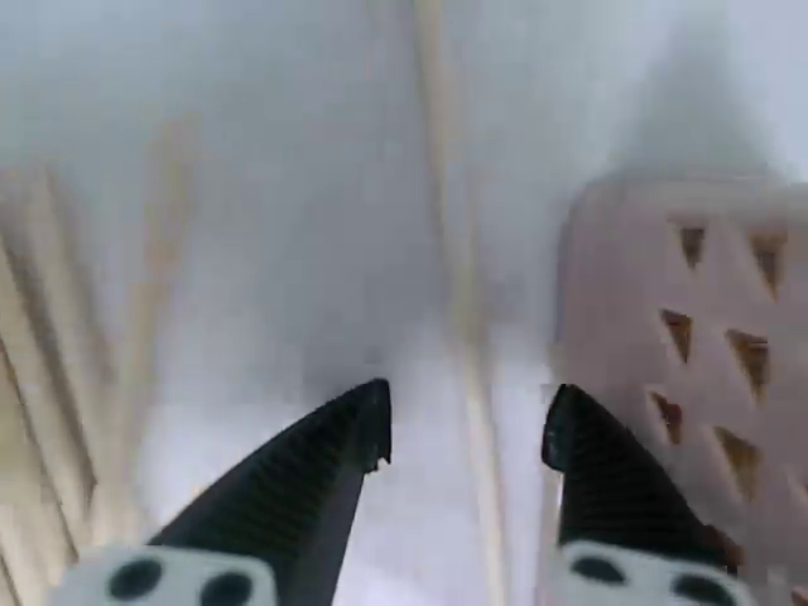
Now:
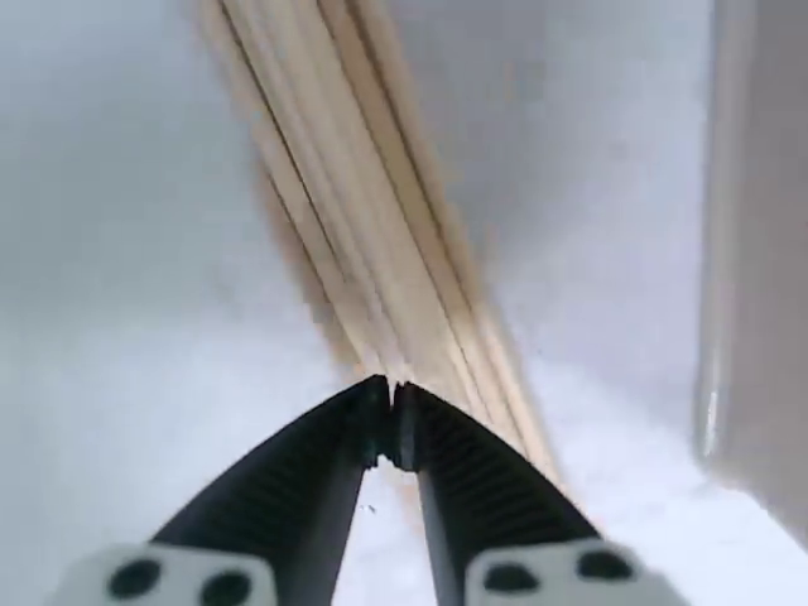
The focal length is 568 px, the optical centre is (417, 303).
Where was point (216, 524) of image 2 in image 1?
on the gripper
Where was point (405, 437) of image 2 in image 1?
on the gripper
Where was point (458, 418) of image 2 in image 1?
on the gripper
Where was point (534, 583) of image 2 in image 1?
on the gripper
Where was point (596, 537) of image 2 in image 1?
on the gripper
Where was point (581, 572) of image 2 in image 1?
on the gripper
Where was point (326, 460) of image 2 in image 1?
on the gripper
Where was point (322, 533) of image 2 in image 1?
on the gripper
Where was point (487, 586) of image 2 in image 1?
on the gripper
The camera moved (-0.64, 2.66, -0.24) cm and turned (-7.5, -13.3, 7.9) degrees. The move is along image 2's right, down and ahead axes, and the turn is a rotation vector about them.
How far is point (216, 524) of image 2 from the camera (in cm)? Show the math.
Same point in image 1: it moves with the camera, so can't triangulate
Depth ≈ 8.8 cm
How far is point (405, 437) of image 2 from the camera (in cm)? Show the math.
Same point in image 1: it moves with the camera, so can't triangulate
Depth ≈ 12.4 cm
